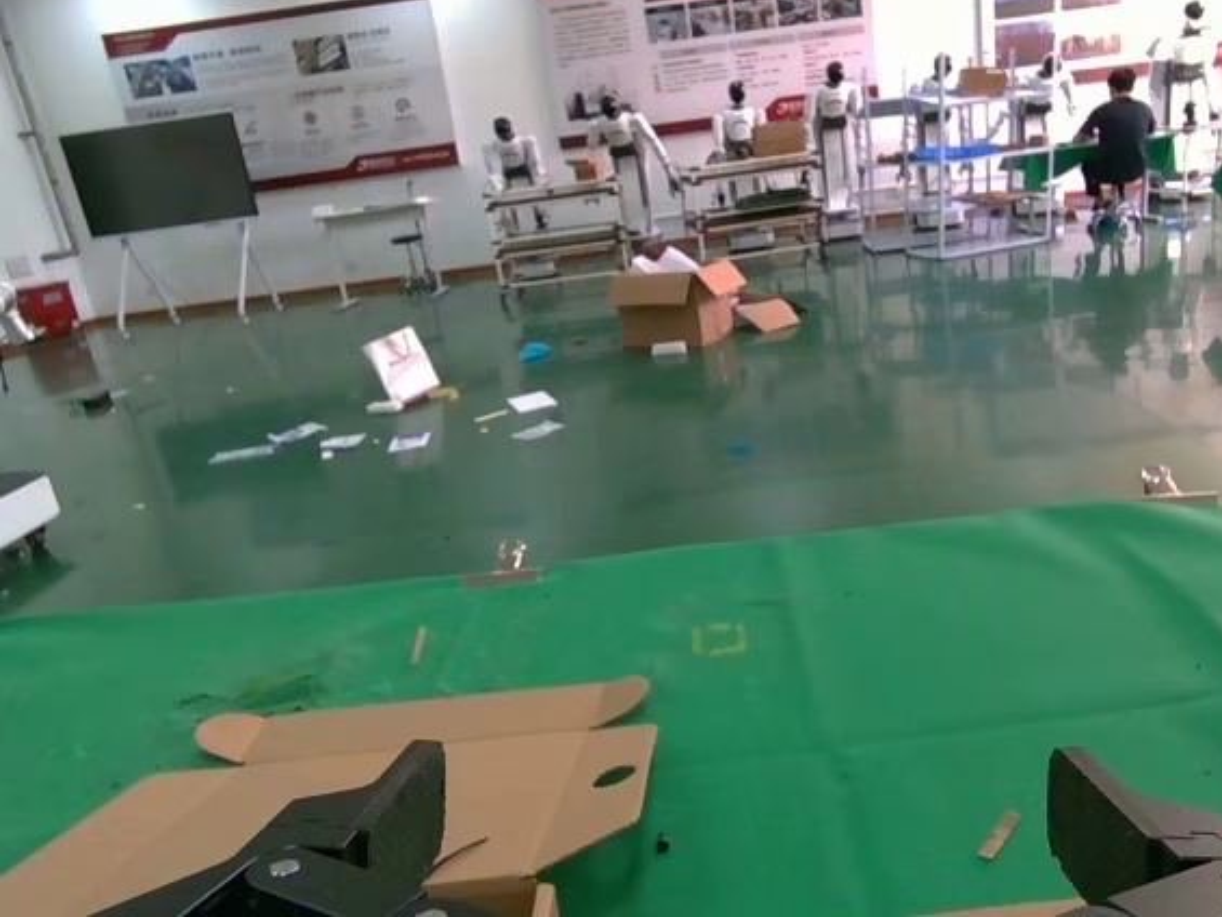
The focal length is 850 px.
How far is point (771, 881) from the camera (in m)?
0.414
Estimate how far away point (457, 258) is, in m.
5.647
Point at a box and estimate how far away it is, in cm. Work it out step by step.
Pixel: (665, 306)
Edges: (619, 315), (731, 301)
Apparent span = √((731 - 619)² + (315 - 301)²) = 113 px
Real span ≈ 57.1 cm
Distance = focal length · real span / apparent span = 850 · 57.1 / 113 = 429.5 cm
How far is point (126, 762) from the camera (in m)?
0.562
